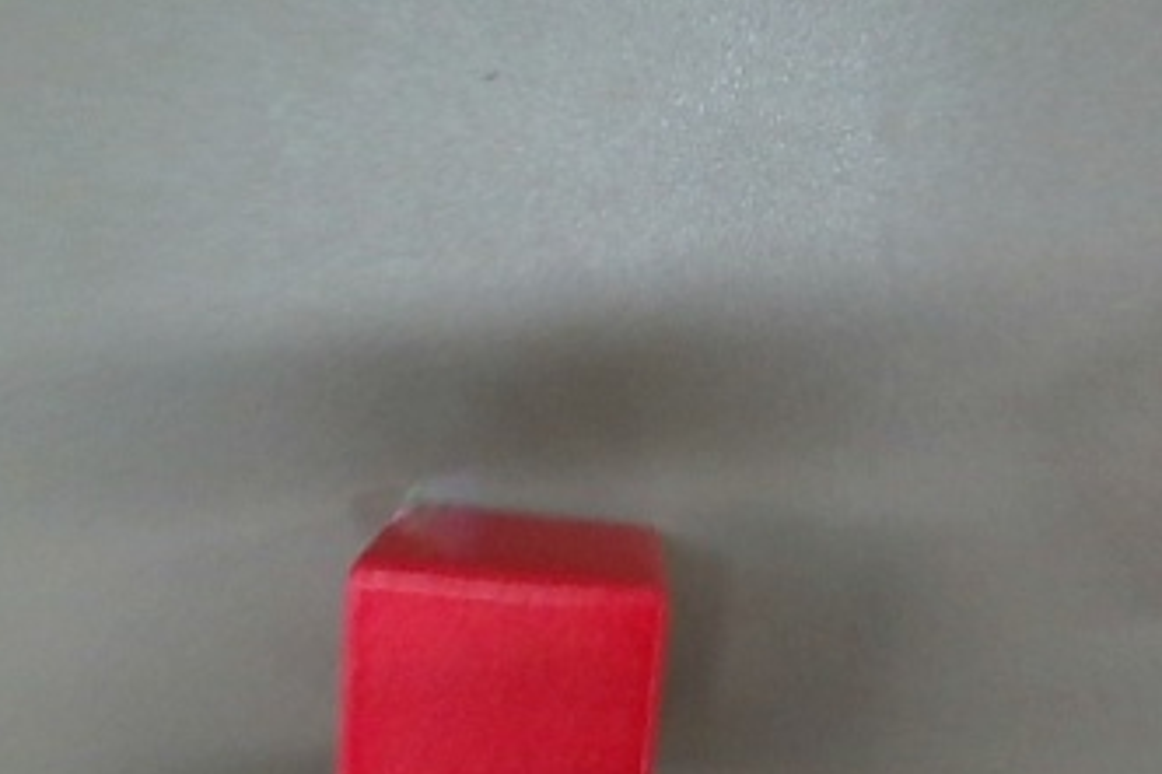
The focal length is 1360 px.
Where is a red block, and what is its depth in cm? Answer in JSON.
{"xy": [509, 632], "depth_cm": 21.2}
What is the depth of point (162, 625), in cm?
26.3
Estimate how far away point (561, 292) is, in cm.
25.0
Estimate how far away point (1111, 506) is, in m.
0.26
